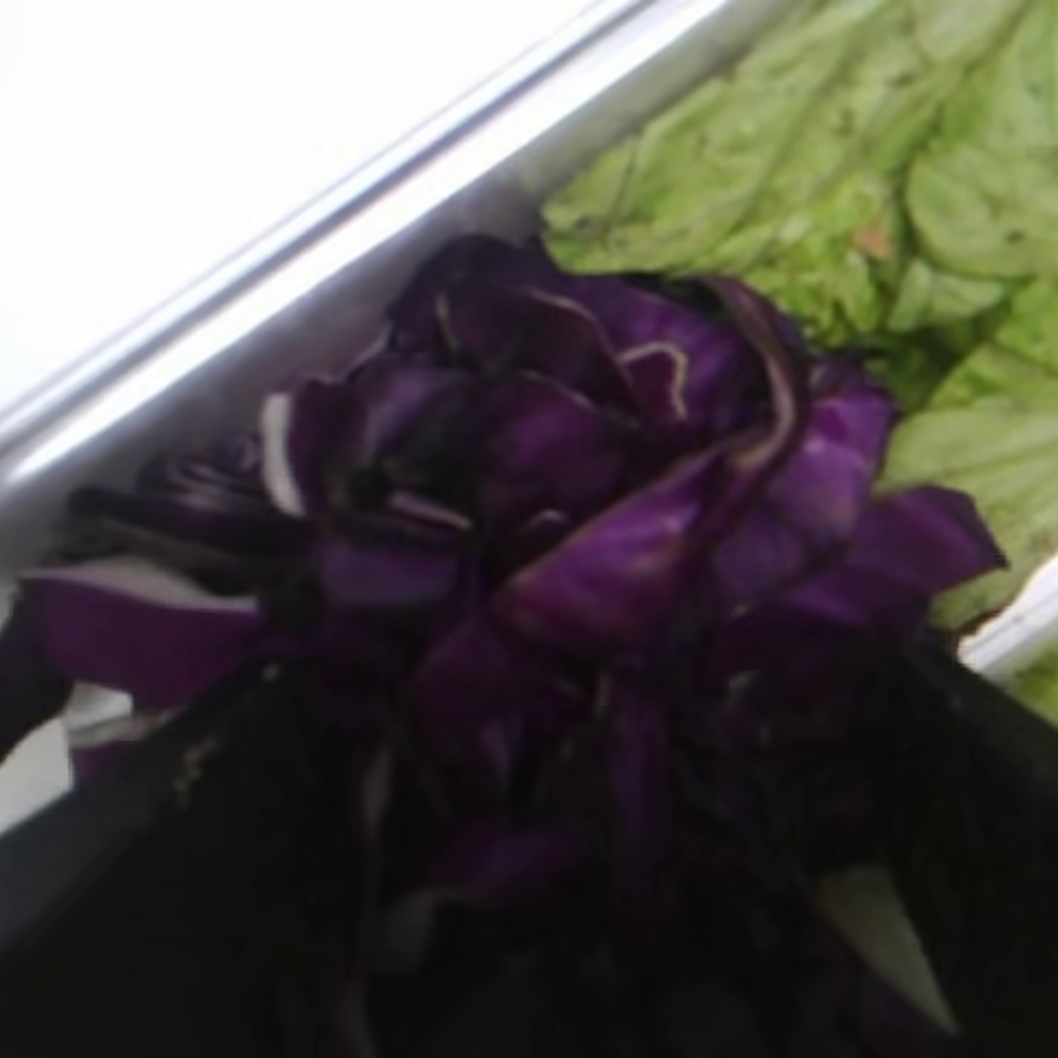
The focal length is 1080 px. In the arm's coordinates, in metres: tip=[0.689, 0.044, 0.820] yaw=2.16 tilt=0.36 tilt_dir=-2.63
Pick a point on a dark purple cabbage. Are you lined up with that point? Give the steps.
Dark purple cabbage: at (589, 505)
Spot straight below the gripper: (599, 720)
Error right in the image ≈ -0.001 m
Error up in the image ≈ 0.024 m
Image right, in the arm's axes = (cos(yaw), sin(yaw)) = (cos(2.16), sin(2.16)) = (-0.556, 0.831)
Image up, in the arm's axes = (-sin(yaw), cos(yaw)) = (-0.831, -0.556)
Move = error right × image right + error up × image up = -0.001 × (-0.556, 0.831) + 0.024 × (-0.831, -0.556) = (-0.019, -0.014) m
New position = tip + move = (0.689, 0.044) + (-0.019, -0.014) = (0.670, 0.030) m
Distance to move = √((-0.019)² + (-0.014)²) = 0.024 m
Lined up (within 0.02 m)? 0.024 ≥ 0.02, so no
